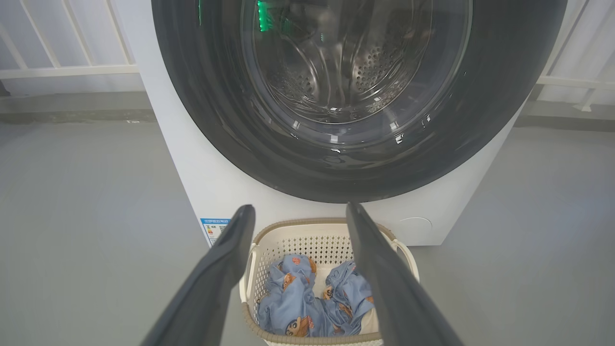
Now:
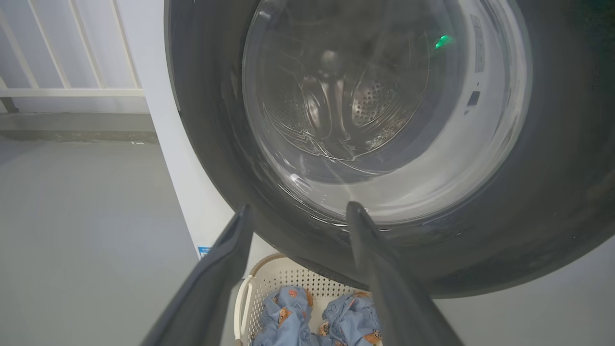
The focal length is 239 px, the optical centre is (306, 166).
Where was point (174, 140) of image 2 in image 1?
[169, 107]
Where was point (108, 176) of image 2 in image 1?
[106, 155]
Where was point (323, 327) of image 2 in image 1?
[326, 292]
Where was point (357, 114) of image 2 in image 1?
[358, 80]
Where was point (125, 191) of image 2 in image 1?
[125, 170]
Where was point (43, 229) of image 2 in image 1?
[46, 209]
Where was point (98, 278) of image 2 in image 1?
[104, 253]
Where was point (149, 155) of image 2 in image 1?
[146, 134]
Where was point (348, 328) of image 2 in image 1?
[351, 291]
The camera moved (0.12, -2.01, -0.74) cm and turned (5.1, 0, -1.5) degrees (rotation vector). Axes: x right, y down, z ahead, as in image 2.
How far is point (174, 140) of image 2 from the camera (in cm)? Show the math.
Same point in image 1: (169, 107)
Lens distortion: small
Without the rotation = (169, 107) rotated by (-5.1, 0, 1.5) degrees = (173, 126)
Disparity in y = 126 - 140 = -14 px
Pixels from centre = 126 - 166 = -40 px
Depth = (focal length * move down - pixels from centre * move ahead) / disparity = (239 * (-2.01) - (-40) * (-0.74)) / (-14) = (-480.39 - 29.6) / (-14) = -509.99 / (-14) = 36.4 cm
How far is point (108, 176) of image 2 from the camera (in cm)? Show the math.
Same point in image 1: (106, 155)
Lens distortion: small
Without the rotation = (106, 155) rotated by (-5.1, 0, 1.5) degrees = (106, 171)
Disparity in y = 171 - 176 = -5 px, too small to triangulate
Estimated depth ~ 91.5 cm
